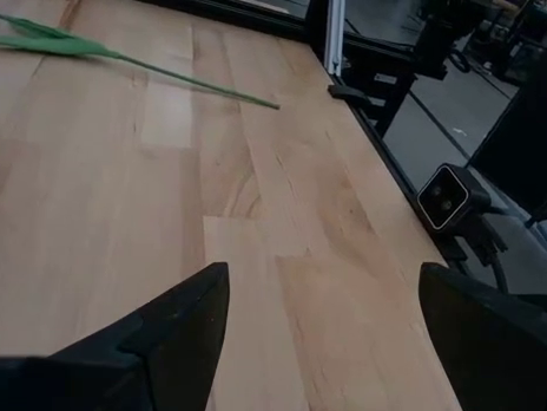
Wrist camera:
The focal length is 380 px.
The in-plane displacement between the gripper axis and the green stem at (218, 89) amounts to 0.092 m left and 0.044 m up.
To be level with the green stem at (218, 89), the gripper must still advance 0.335 m.
